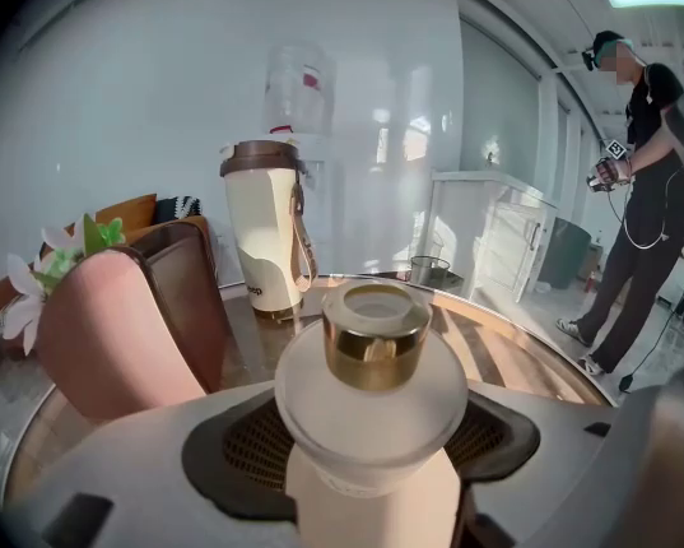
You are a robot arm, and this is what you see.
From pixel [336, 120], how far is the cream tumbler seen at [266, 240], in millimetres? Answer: 1107 millimeters.
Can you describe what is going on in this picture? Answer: A gripper is close to a frosted bottle with a shiny gold collar, on a table that also holds a cream tumbler with a brown lid and a pink vessel beside white flowers. Behind the table are pale walls, a white cabinet and a water dispenser. A person in dark clothes and headgear stands to the right.
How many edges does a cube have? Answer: Twelve edges
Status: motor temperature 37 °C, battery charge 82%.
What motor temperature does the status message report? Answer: The reported motor temperature is 37 °C.
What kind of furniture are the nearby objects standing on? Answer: A round table
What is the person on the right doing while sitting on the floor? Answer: The person on the right is not sitting but standing, with something held in their hands.
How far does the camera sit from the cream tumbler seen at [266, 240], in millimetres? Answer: 188 millimeters.
